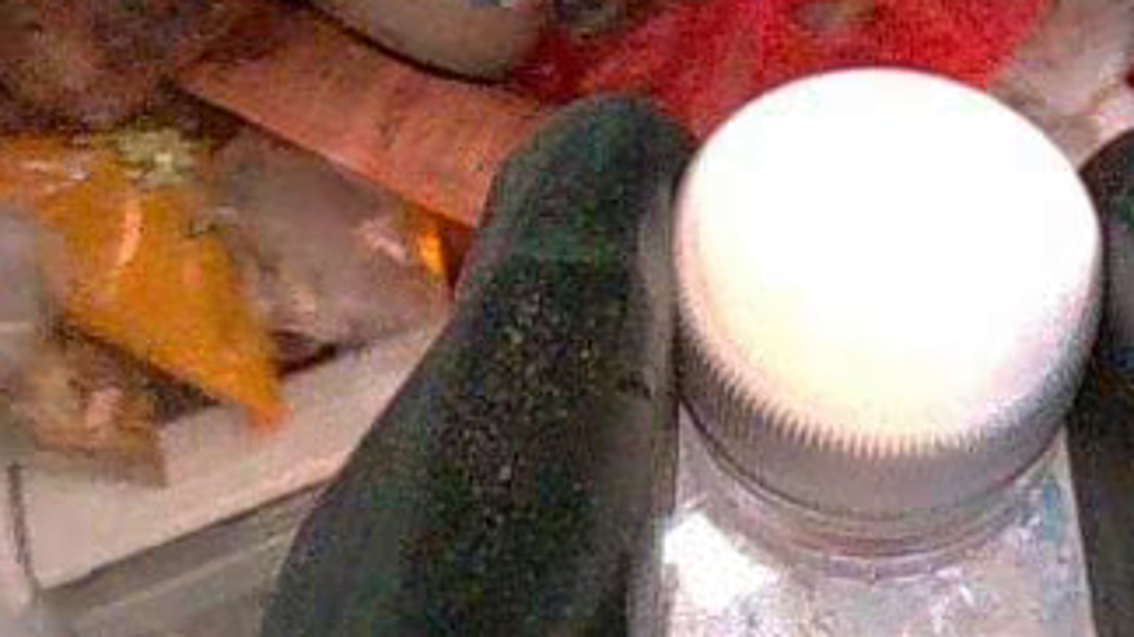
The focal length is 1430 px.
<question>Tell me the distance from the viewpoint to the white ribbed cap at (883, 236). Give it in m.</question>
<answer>roughly 0.085m</answer>
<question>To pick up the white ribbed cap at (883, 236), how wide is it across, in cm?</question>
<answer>roughly 2.4cm</answer>
